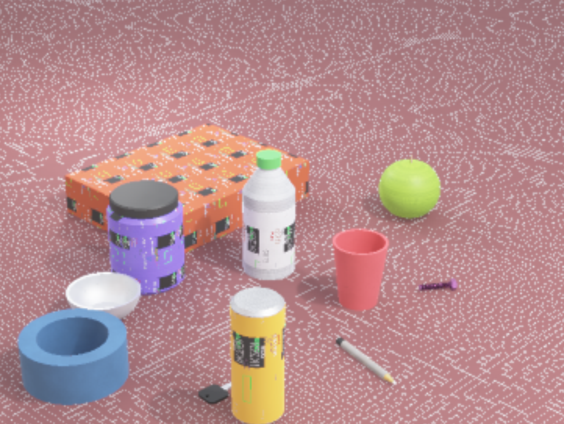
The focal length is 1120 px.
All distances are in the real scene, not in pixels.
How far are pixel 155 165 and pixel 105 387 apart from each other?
47.4 cm

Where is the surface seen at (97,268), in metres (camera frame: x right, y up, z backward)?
(-0.232, -0.071, -1.412)

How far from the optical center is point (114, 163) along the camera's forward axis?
156.7cm

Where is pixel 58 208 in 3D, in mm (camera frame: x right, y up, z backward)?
(-311, 4, -1565)

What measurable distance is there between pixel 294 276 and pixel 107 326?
0.941ft

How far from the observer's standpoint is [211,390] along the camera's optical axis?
1.169 metres

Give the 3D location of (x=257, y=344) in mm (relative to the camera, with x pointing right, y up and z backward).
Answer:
(-24, -127, -1073)

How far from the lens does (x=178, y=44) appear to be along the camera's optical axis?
2.238 meters

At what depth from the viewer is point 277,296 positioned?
1086 millimetres

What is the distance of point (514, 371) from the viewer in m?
1.209

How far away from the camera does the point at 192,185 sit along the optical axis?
4.931 feet

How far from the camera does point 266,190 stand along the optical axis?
4.402 ft

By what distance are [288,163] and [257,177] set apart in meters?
0.227

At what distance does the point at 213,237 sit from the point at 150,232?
180 mm

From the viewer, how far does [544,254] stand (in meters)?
1.452

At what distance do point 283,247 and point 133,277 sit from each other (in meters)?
0.185

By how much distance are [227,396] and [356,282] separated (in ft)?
0.748

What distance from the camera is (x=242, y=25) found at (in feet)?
7.730
